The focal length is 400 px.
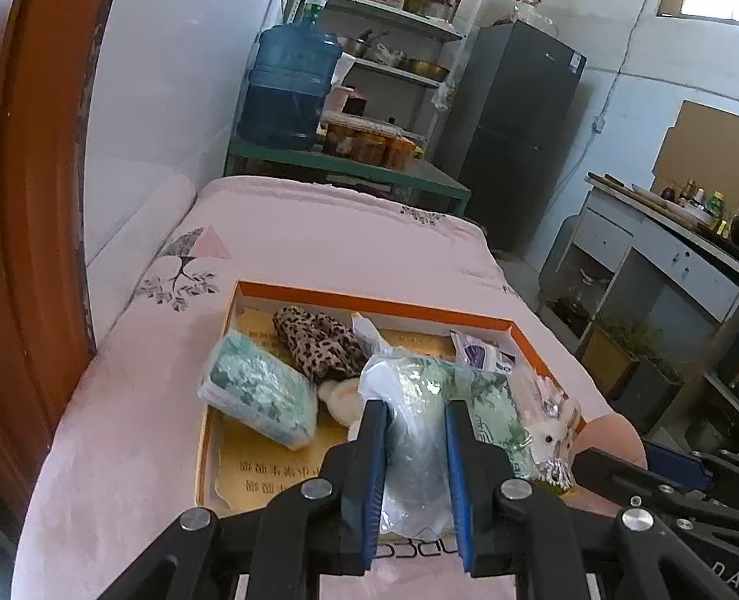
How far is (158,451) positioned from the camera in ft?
0.719

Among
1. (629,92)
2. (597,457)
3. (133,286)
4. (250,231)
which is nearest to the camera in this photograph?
(597,457)

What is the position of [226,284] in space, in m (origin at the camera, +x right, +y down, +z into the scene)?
(-0.154, -0.017, 0.409)

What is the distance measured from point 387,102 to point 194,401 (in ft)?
8.130

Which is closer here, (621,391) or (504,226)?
(621,391)

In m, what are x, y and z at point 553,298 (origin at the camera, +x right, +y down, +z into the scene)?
(0.874, -0.012, 1.757)

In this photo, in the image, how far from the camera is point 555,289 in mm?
1738

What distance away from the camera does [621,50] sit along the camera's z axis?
179.0 centimetres

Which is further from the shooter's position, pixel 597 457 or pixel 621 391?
pixel 621 391

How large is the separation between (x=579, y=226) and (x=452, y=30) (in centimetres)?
142.1

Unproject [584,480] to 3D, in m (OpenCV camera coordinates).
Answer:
(0.095, 0.082, 0.147)

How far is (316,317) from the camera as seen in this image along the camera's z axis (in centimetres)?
35.4

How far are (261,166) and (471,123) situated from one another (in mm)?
1417

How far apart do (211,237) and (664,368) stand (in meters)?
1.460

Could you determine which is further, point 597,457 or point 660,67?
point 660,67

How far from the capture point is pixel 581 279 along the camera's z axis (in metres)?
1.631

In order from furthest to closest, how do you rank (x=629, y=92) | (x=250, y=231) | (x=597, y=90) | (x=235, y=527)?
(x=597, y=90)
(x=629, y=92)
(x=250, y=231)
(x=235, y=527)

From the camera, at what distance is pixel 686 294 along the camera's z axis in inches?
49.34

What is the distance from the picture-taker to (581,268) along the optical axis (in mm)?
1621

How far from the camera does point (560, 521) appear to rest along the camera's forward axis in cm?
5.9

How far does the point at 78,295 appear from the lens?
9.48 inches

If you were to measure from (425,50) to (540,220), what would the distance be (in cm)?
139.6

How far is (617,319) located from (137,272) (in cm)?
163.6
